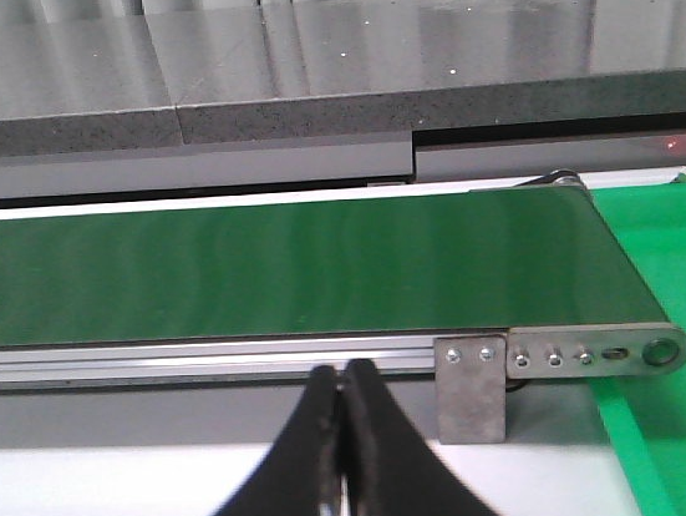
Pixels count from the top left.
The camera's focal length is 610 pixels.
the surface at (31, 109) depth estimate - 60.5 cm.
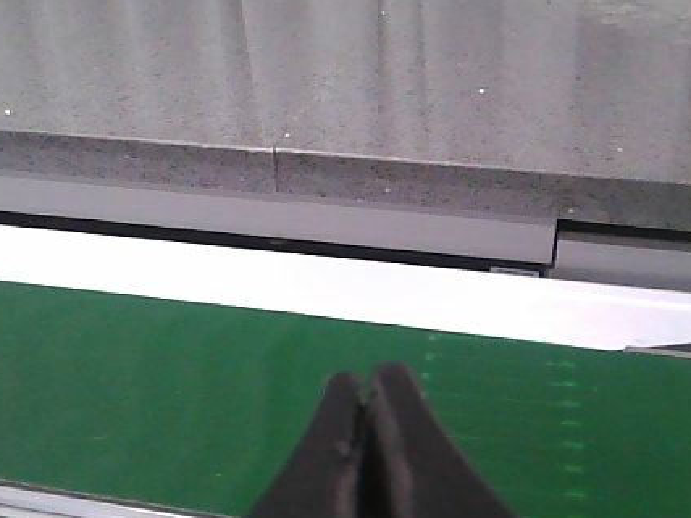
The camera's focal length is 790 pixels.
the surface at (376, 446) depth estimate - 9.2 cm.
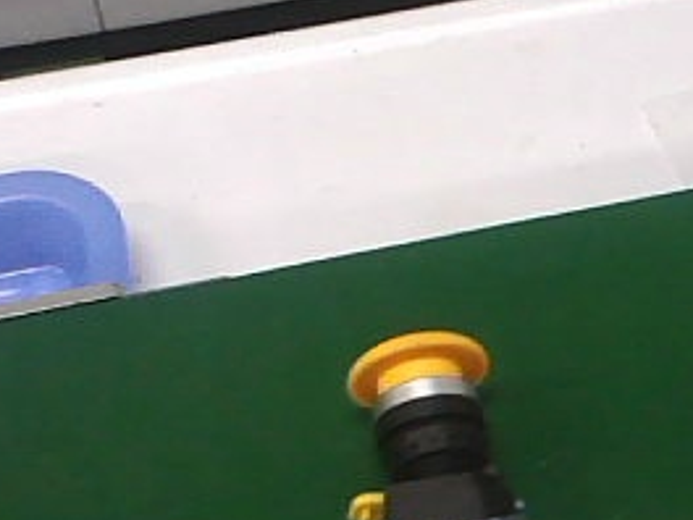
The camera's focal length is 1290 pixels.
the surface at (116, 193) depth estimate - 48.6 cm.
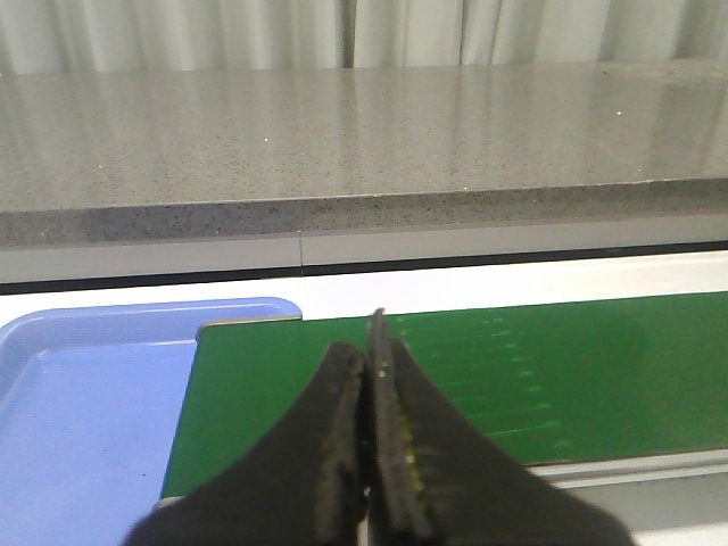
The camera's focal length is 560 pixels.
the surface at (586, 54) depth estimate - 106.5 cm.
